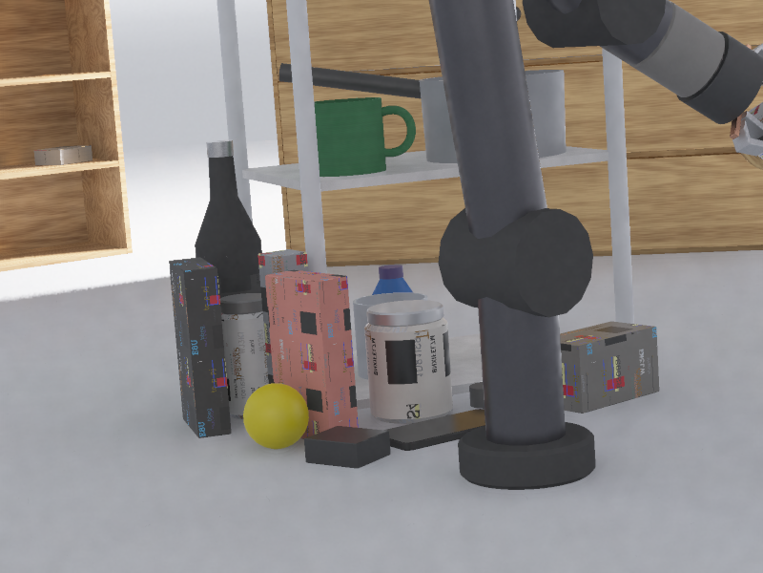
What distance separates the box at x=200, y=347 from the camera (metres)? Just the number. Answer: 1.81
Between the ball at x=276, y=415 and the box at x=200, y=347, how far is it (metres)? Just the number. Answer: 0.14
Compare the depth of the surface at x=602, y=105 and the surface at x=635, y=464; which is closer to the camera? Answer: surface at x=635, y=464
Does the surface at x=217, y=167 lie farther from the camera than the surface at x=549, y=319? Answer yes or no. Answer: Yes
